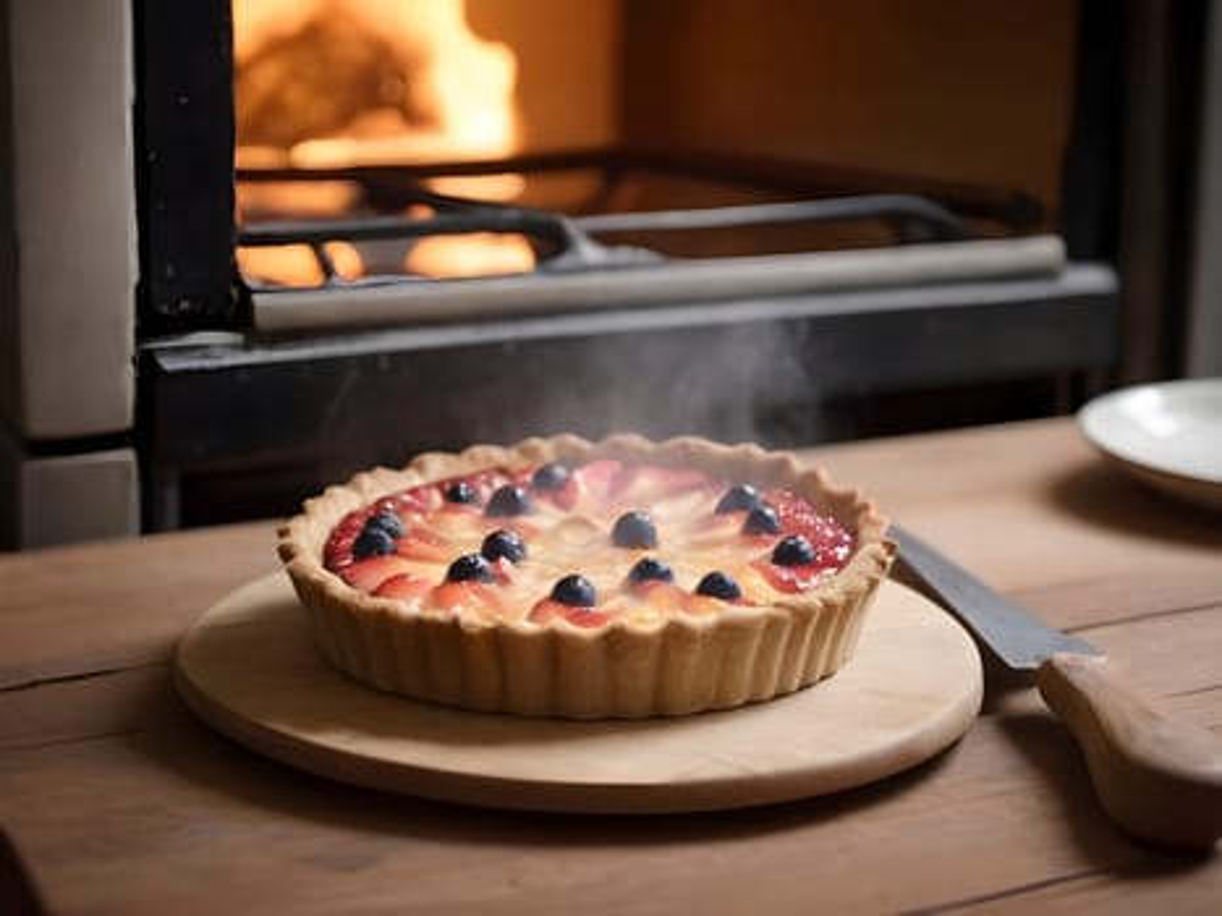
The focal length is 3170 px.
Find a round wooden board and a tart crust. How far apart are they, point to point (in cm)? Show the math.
Round wooden board: at (561, 755), depth ≈ 115.0 cm
Tart crust: at (576, 650), depth ≈ 116.1 cm
Difference in the image plane ≈ 3.8 cm
Depth difference = 116.1 - 115.0 = 1.1 cm
Distance = sqrt(difference in the image plane^2 + depth difference^2) = sqrt(3.8^2 + 1.1^2) = 4.0 cm
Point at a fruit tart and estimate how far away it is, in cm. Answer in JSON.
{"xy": [587, 577], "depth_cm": 124.4}
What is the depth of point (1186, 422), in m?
1.606
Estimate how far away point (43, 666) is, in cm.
127.6
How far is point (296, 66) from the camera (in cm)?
155.7
